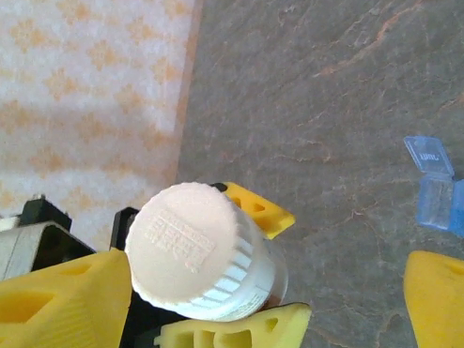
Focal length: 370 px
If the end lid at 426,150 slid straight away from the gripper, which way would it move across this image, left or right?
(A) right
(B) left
A
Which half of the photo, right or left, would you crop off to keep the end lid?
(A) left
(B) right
A
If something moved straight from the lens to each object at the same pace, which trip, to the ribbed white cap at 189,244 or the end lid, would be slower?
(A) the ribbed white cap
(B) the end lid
B
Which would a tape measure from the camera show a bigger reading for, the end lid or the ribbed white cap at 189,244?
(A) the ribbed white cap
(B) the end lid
B
